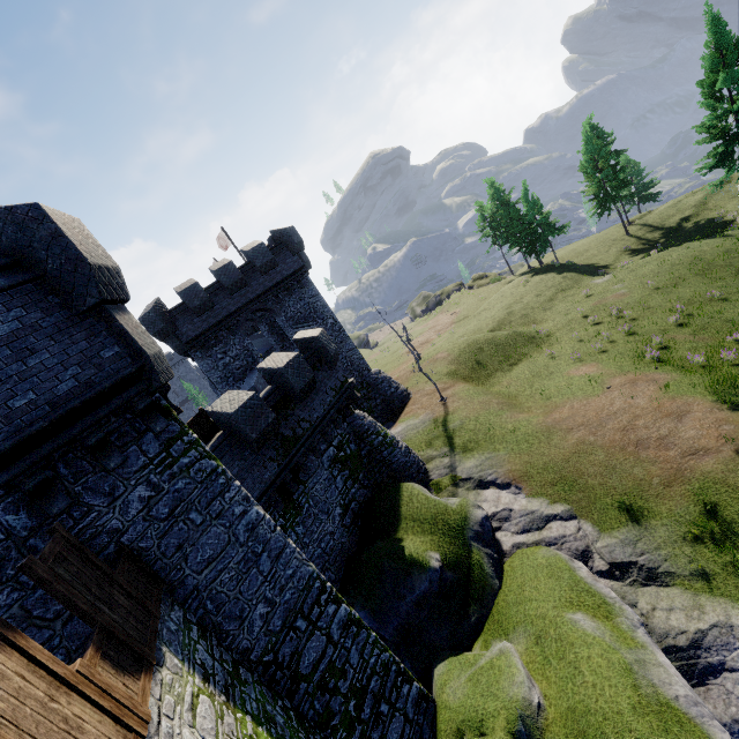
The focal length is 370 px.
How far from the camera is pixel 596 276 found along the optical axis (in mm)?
35500

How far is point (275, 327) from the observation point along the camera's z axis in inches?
1347

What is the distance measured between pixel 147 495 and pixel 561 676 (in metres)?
10.6

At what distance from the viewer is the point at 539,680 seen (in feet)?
31.6

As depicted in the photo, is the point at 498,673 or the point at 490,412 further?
the point at 490,412

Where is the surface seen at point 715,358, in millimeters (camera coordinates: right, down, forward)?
(16905, -536, 18062)

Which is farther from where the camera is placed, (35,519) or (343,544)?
(343,544)

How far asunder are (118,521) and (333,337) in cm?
2227

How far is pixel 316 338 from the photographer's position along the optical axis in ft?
58.9

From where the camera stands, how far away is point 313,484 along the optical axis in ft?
54.0

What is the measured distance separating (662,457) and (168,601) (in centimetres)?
1664

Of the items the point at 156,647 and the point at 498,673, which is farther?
the point at 498,673

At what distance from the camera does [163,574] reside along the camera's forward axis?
273 inches

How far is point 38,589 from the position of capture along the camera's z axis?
5.69 metres

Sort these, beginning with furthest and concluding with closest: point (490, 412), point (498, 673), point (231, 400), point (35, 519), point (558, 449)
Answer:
1. point (490, 412)
2. point (558, 449)
3. point (231, 400)
4. point (498, 673)
5. point (35, 519)

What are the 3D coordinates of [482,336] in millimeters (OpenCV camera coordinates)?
(9845, -2878, 32312)

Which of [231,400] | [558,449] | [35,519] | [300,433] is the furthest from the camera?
[558,449]

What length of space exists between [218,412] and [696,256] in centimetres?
3554

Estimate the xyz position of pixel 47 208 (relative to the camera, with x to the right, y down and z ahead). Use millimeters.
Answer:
(-5579, -2794, 6410)

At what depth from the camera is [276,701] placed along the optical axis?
749 centimetres

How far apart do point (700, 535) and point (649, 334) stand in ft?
49.2

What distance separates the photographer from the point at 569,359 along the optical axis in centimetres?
2436

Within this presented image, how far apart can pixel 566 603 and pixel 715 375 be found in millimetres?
13611
